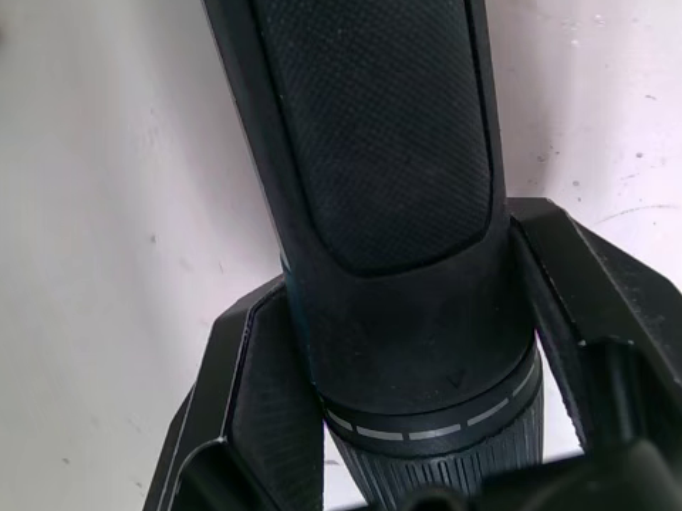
Give me the depth of the surface at (419, 63). Answer in millimetres. Just the number. 63
Measure the straight-line distance from the surface at (532, 110) to the surface at (134, 277). Answer in millimetres. Just the number. 86
how far away is the surface at (364, 437) from the camera in this shot
Answer in millimetres. Just the number. 87
Which would the camera see as farther away: the surface at (532, 110) or the surface at (297, 84)? surface at (532, 110)
From this vantage point, how far off is the surface at (134, 277) in millimetres? Just the number. 119
I want to know how far the surface at (222, 342) is from the camera. Answer in millimetres. Just the number. 78
